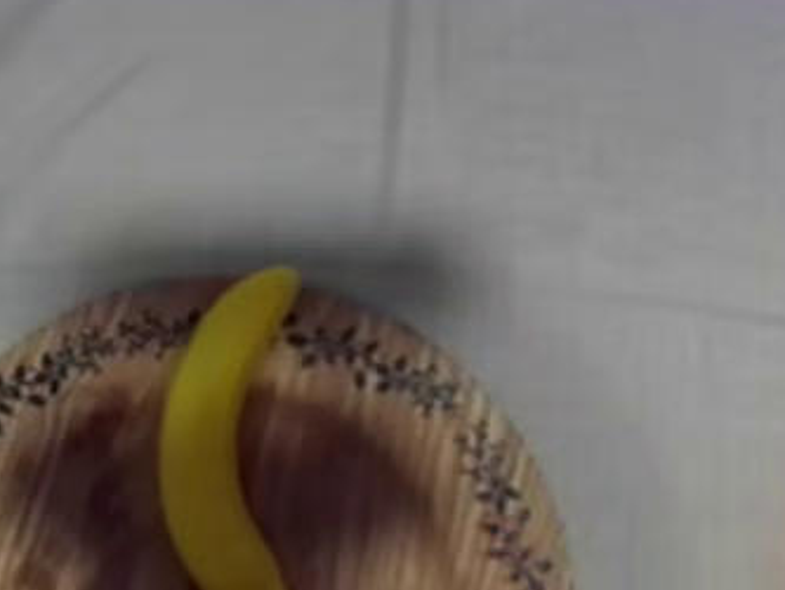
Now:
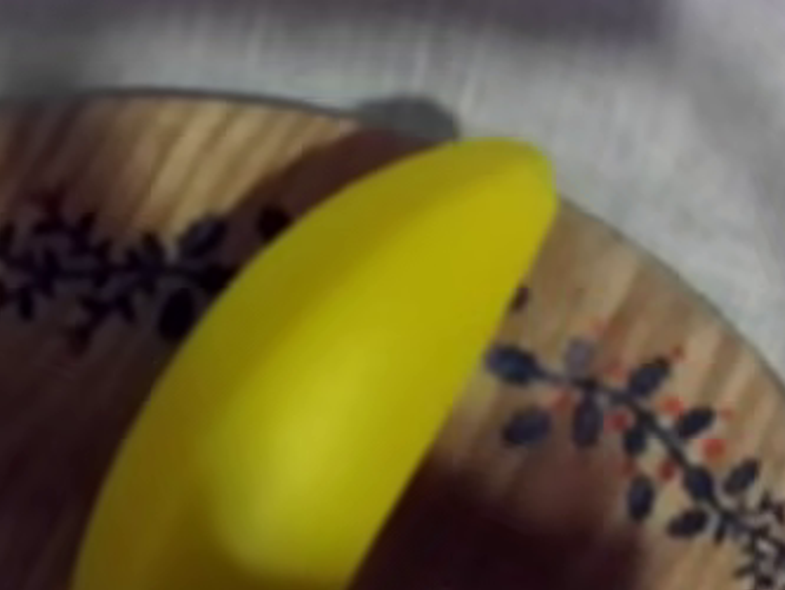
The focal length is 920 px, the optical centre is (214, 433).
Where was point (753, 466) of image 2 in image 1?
[403, 359]
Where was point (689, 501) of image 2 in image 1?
[380, 377]
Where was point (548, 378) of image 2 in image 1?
[310, 341]
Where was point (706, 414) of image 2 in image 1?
[375, 343]
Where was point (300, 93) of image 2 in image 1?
[222, 272]
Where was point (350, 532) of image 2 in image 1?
[226, 366]
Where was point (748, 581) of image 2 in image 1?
[421, 406]
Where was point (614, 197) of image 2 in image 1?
[335, 282]
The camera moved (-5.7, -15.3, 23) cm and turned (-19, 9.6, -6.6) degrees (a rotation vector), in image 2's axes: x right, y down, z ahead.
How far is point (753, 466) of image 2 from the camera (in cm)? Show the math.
Match in image 1: (403, 359)
Lens distortion: too large to triangulate
Depth by eye ≈ 12.6 cm
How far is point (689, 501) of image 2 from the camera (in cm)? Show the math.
Match in image 1: (380, 377)
Lens distortion: too large to triangulate
Depth by eye ≈ 12.9 cm
